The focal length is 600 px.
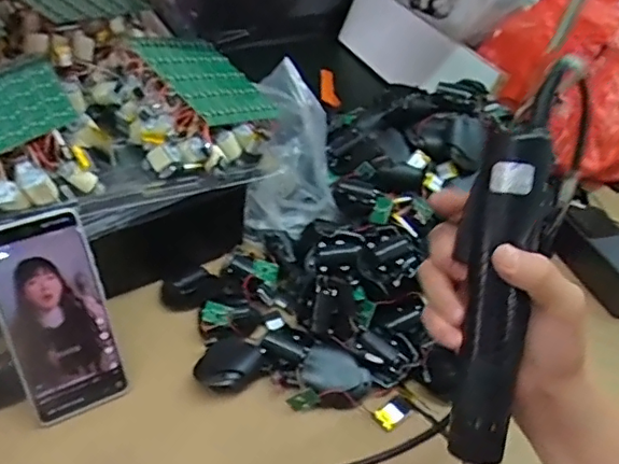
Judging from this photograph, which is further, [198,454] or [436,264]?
[198,454]

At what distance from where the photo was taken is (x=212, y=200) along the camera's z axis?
0.62m

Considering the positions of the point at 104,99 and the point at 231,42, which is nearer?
the point at 104,99

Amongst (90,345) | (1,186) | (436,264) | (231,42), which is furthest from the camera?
(231,42)

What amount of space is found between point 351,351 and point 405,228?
0.427 feet

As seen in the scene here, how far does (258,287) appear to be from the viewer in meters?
0.60

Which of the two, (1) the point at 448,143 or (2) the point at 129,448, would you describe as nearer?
(2) the point at 129,448

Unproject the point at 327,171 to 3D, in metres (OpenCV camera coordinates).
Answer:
(0.022, -0.073, 0.735)

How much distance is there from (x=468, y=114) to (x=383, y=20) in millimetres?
396

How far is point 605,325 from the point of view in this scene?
0.64 m

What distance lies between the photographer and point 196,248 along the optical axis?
64.1cm

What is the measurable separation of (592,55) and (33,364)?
849 mm

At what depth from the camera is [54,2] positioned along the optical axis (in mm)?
637

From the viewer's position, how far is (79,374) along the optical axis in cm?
48.9

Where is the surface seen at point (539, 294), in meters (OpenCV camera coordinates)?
(0.128, 0.035, 0.339)

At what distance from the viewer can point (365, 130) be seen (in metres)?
0.77

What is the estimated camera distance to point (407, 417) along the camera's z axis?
51.6 cm

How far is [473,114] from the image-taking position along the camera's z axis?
2.431 ft

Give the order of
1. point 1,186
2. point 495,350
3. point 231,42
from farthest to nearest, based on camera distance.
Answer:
point 231,42 > point 1,186 > point 495,350

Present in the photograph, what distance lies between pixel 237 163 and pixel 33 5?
281 mm

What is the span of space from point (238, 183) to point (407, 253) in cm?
17.4

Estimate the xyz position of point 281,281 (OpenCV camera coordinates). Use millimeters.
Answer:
(-28, 50, 610)

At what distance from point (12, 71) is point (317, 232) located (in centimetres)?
31.0
